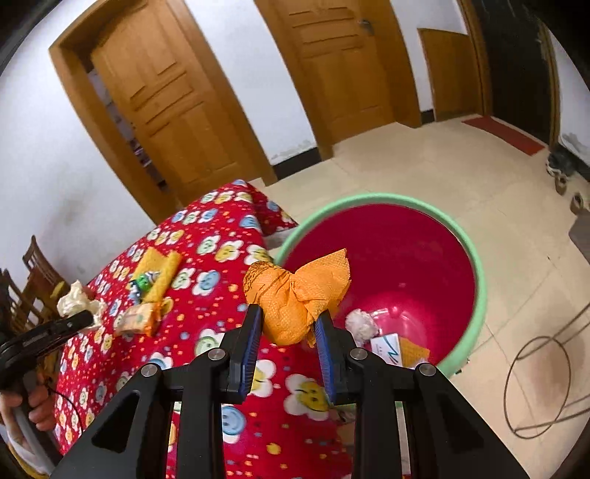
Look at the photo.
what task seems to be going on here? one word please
cleaning
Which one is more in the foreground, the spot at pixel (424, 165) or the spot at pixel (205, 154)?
spot at pixel (424, 165)
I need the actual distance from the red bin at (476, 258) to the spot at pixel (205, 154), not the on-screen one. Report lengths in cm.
178.1
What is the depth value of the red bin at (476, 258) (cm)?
15.8
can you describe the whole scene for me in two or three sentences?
a gripper is holding a crumpled piece of material near a flower-patterned tablecloth and a big round tub with some rubbish in it. another hand-held gripper is on the left, and a few crumpled items are sitting on the table. behind them is a tiled floor with wooden doors, a doormat and some shoes off to the side.
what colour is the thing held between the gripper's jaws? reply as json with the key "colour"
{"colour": "orange"}
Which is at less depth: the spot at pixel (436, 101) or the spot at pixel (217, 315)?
spot at pixel (217, 315)
